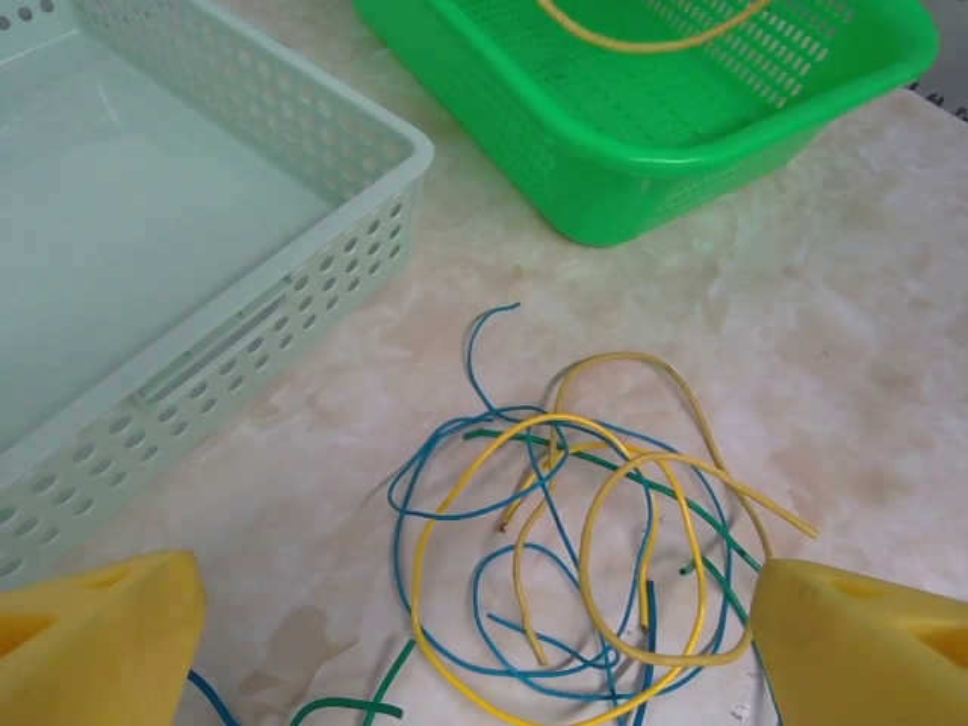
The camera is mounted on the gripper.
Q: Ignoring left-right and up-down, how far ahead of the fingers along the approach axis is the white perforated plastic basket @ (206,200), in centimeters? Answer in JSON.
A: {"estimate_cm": 27.8}
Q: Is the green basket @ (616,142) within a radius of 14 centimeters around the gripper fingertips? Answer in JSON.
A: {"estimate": false}
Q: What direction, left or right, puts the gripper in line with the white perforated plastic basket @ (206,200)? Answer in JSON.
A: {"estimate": "left"}
